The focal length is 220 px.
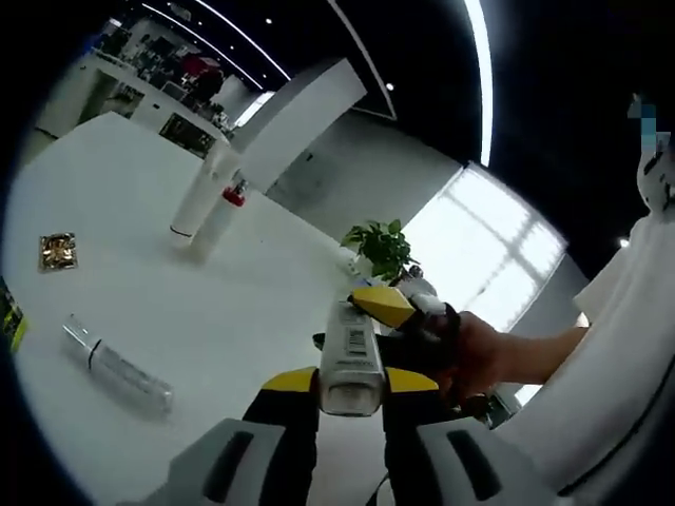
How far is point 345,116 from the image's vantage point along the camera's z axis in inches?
131.33

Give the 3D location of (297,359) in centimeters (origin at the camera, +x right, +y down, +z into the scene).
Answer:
(-7.9, 14.9, 33.0)

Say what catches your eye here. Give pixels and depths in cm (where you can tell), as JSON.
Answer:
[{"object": "small gold packet", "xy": [57, 251]}, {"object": "transparent tube", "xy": [114, 364]}, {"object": "potted plant", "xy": [378, 248], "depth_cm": 109.0}, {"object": "white table", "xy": [211, 306], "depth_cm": 27.1}, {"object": "tall white bottle", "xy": [197, 197], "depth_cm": 26.1}, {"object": "clear bottle", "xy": [351, 353]}]

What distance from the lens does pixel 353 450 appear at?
9.13 inches

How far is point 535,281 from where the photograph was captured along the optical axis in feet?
6.127

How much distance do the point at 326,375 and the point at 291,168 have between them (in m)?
3.913

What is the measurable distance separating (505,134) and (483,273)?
63.51 inches

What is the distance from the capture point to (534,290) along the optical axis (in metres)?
1.858

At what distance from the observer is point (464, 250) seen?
2.287 metres

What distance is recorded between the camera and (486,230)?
2.213m

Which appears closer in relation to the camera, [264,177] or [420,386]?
[420,386]

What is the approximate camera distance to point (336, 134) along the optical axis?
10.793ft

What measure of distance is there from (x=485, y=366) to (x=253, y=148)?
9.211 ft

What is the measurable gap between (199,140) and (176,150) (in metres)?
2.603

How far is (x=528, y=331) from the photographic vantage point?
1.764 meters

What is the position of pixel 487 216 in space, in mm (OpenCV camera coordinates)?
(1671, -601, 2230)

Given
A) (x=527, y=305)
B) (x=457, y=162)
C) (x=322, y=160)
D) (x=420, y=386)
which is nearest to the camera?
(x=420, y=386)

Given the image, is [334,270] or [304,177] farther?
[304,177]
